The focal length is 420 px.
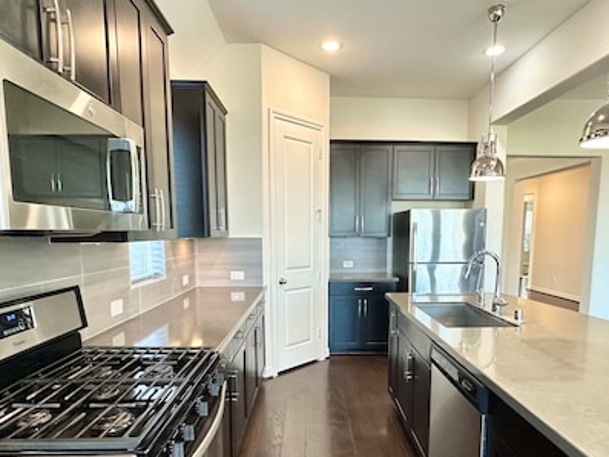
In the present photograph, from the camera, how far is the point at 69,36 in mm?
1318

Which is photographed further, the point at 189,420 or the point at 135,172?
the point at 135,172

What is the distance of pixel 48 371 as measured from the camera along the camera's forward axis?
4.59 ft

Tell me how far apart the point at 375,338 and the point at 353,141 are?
2275 millimetres

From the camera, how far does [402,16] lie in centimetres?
327

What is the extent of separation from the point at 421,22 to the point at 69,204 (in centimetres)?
302

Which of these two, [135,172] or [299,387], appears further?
[299,387]

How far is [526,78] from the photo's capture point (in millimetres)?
3759

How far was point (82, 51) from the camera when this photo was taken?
4.72ft

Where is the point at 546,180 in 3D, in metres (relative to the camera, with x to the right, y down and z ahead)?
(4.97, -0.94, 8.56)

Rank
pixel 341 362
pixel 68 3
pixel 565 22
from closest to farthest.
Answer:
pixel 68 3 < pixel 565 22 < pixel 341 362

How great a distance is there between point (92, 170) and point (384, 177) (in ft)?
13.2

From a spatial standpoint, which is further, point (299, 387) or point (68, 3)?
point (299, 387)

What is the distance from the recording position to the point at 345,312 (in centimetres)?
467

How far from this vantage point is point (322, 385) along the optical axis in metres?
3.66

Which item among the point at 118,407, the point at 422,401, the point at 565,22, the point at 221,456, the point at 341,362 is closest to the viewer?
the point at 118,407

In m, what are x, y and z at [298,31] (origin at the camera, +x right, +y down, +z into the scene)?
(-0.04, -1.55, 3.60)

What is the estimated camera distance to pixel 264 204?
3.81 meters

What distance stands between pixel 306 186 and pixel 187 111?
151 cm

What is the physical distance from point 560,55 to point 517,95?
2.16 feet

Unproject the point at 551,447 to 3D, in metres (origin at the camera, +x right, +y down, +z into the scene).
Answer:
(0.66, 0.59, 1.04)

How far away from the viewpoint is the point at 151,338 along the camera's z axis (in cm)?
194

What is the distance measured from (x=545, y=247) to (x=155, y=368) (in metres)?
9.00
